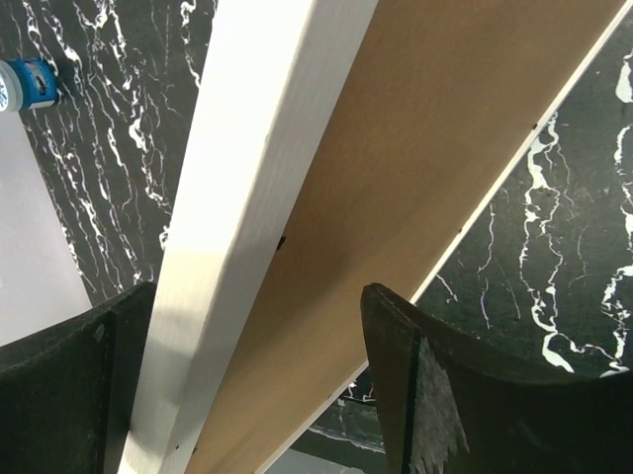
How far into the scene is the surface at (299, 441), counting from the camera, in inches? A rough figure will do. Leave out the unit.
25
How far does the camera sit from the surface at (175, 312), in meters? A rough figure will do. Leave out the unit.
0.10
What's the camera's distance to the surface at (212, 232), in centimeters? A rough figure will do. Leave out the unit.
9
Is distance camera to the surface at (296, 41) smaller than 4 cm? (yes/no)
no
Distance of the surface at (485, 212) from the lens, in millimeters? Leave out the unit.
383
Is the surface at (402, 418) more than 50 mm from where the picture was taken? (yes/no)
yes
